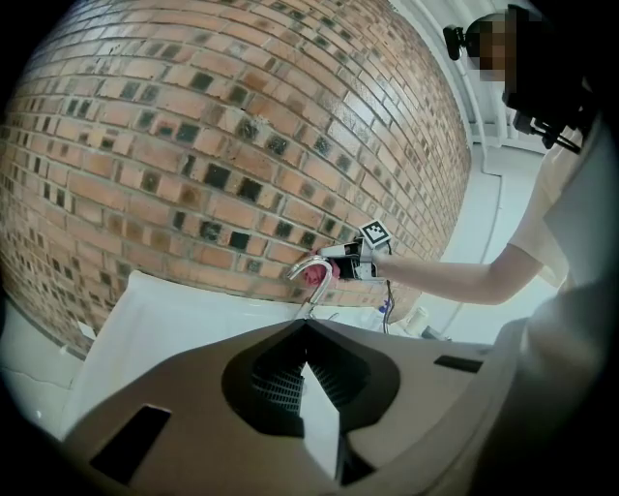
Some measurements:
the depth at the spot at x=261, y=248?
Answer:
375mm
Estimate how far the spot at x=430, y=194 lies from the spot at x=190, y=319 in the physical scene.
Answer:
1134mm
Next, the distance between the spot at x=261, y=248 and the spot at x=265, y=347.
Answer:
328mm
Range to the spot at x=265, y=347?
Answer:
66mm
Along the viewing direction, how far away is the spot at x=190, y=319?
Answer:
280mm
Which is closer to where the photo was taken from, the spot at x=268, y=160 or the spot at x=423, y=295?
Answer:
the spot at x=268, y=160
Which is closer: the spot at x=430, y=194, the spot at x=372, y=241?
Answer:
the spot at x=372, y=241
